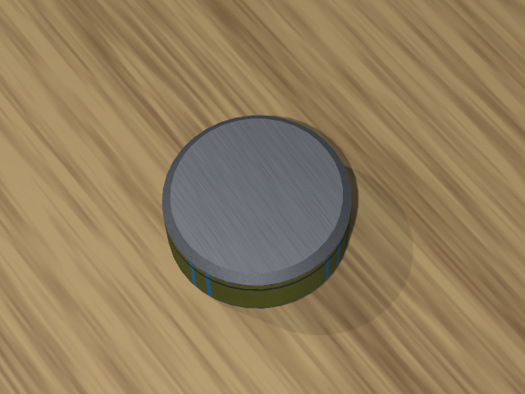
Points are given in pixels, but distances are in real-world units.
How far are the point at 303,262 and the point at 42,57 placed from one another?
7.29 inches

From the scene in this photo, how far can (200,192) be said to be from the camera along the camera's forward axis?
1.987ft

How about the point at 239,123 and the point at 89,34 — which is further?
the point at 89,34

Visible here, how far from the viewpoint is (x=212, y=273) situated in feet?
1.940

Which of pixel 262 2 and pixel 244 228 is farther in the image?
pixel 262 2

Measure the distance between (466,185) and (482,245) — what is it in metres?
0.031

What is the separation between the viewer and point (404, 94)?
2.185 feet

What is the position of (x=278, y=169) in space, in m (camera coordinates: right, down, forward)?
(0.007, -0.012, 0.610)

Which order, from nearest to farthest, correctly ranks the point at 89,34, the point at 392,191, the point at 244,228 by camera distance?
the point at 244,228, the point at 392,191, the point at 89,34

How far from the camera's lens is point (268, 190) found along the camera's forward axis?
0.605 metres

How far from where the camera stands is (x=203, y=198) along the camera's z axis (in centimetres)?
60.4

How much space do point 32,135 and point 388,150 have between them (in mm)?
173

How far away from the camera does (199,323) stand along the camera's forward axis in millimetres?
615

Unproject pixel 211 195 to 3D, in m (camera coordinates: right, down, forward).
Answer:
(-0.023, -0.001, 0.605)

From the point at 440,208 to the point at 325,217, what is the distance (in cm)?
6.8

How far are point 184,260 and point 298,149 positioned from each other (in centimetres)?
7.2

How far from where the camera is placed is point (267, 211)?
601 mm

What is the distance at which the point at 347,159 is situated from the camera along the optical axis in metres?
0.651

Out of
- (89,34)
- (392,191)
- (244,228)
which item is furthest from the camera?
(89,34)

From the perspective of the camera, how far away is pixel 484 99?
0.664 meters

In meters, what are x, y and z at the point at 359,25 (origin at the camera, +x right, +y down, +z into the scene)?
(0.049, -0.086, 0.685)

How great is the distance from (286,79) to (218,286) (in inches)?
4.93
